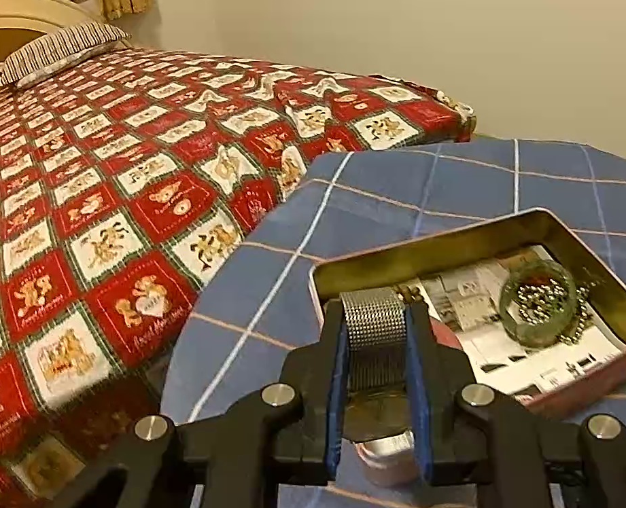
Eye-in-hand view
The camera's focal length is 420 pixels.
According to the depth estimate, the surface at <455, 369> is 8.4 cm from the camera.
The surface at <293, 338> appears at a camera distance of 30.0 cm.
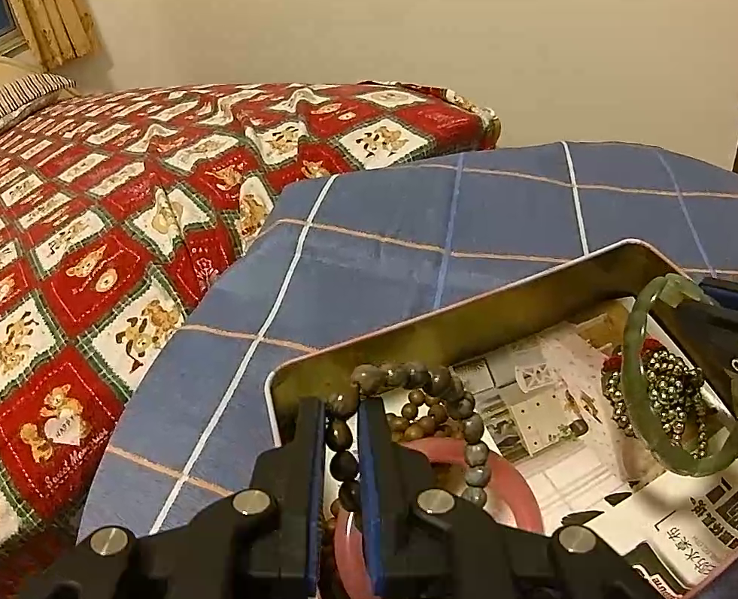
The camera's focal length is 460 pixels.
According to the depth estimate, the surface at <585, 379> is 20.9 cm from the camera.
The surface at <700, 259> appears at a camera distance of 25.6 cm.
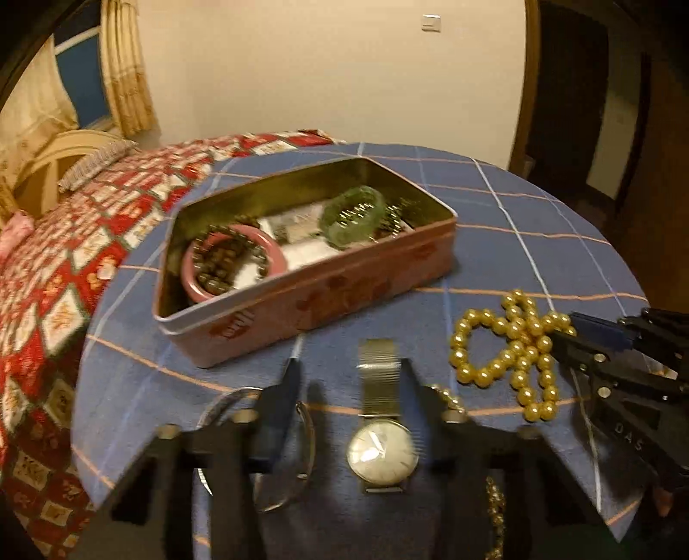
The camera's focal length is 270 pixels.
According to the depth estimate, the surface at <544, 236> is 22.2 cm from the camera.
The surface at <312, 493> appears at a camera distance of 9.7 cm.
